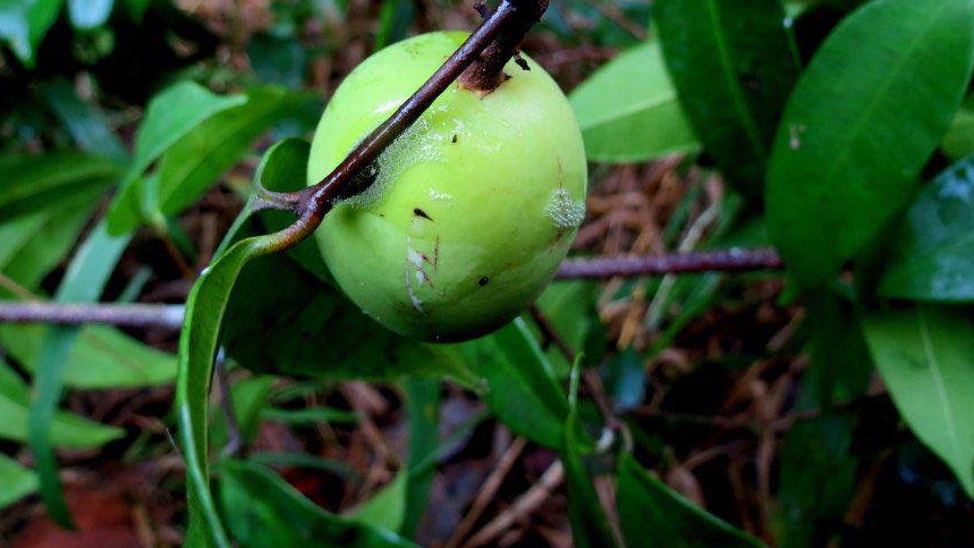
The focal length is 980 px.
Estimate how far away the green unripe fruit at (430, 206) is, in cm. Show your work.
Edges: (446, 31), (446, 343)
True span ~ 5.5 cm
Span in the image = 343 - 31 = 312 px
Distance from the camera = focal length * true span / span in the image = 980 * 5.5 / 312 = 17.3 cm
